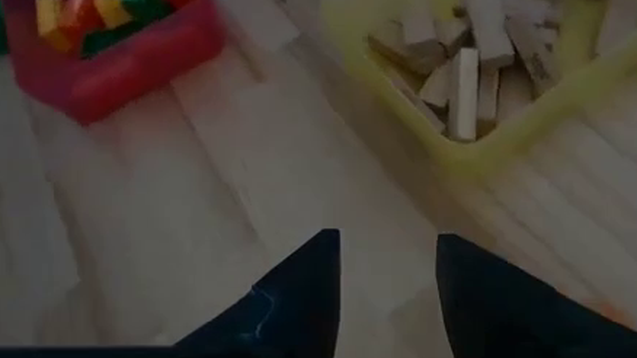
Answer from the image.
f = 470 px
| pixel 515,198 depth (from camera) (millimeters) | 337 |
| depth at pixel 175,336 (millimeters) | 351 |
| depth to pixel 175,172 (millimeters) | 420 |
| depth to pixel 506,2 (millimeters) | 377 |
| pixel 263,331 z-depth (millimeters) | 63 |
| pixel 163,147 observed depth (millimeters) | 437 |
